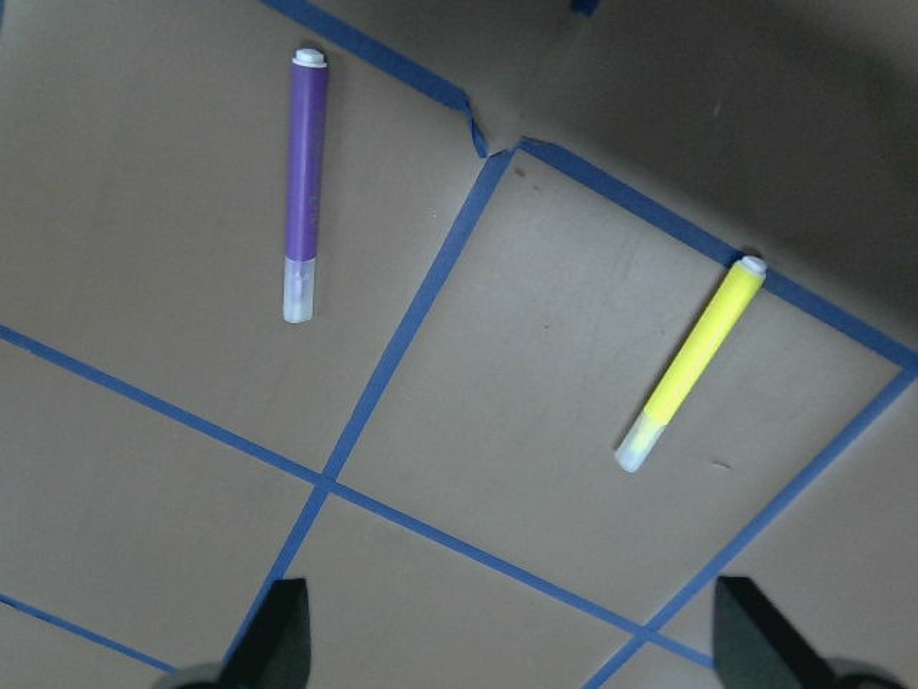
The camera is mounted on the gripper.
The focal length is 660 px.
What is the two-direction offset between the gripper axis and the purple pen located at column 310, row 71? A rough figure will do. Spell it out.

Seventy-four millimetres left, one hundred fifty-seven millimetres up

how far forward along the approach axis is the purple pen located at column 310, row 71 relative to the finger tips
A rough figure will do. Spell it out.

One hundred twenty-three millimetres

